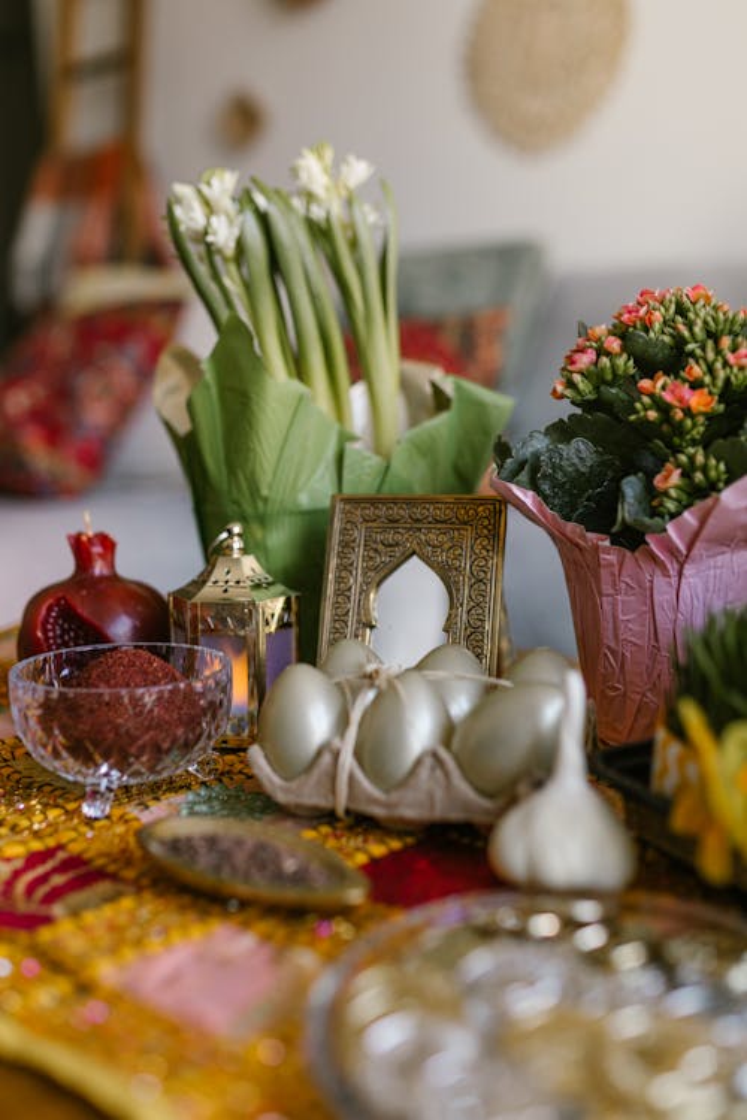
Prompt: Can I get the width of the white painted egg at (401, 728)?
Options: 4 centimeters | 3 centimeters
Response: 4 centimeters

Prompt: How long is it, the garlic bulb?
Options: 26 centimeters | 9 centimeters | 16 centimeters | 44 centimeters
Response: 9 centimeters

Prompt: In this image, is the gold metal lantern narrower than 4.1 centimeters?
Options: Yes | No
Response: No

Prompt: Tell me how wide the garlic bulb is.
Options: 9 centimeters | 15 centimeters | 3 centimeters | 5 centimeters
Response: 5 centimeters

Prompt: Planning a pinch grasp: is the crystal glass bowl narrower than the 20 centimeters finger gap?
Options: No | Yes
Response: Yes

